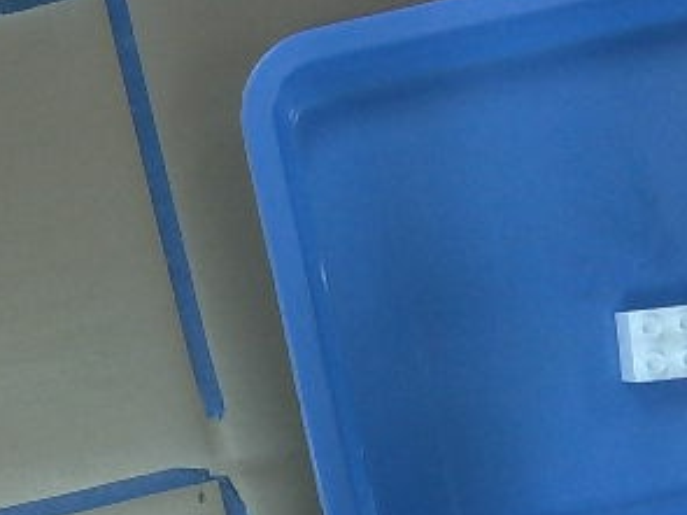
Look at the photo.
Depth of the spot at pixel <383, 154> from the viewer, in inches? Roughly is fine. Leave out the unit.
20
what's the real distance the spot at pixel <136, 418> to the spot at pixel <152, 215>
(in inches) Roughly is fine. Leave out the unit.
4
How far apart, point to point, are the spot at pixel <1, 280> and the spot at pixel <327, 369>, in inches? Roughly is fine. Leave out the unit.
6
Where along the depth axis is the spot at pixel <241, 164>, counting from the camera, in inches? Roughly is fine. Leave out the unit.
20
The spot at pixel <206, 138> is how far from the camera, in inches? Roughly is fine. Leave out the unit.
20
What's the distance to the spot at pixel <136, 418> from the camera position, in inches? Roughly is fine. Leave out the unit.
20
